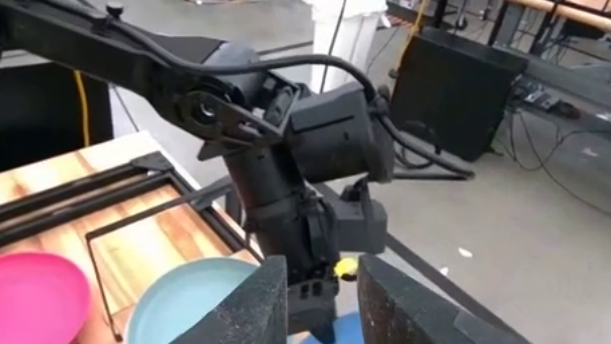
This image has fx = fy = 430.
Input: quick q: the surface at [443, 248] farther from cam than the surface at [328, 213]? (Y/N)
Output: Y.
Input: What's the range from the camera to the surface at [309, 162]? (Unit: cm)
Output: About 33.5 centimetres.
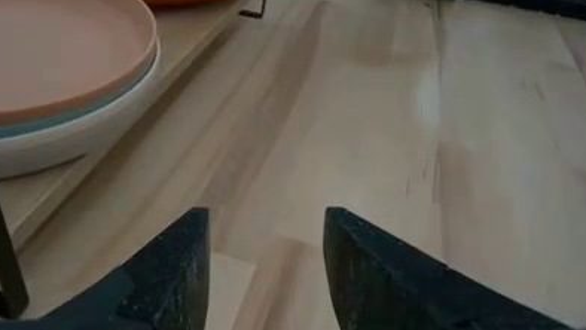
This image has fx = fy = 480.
Input: quick q: the surface at [213, 251] farther from cam than the surface at [21, 185]? (Y/N)
Output: Y.
Input: What's the range from the camera to the surface at [324, 106]? (Unit: cm)
Output: About 39.0 centimetres.
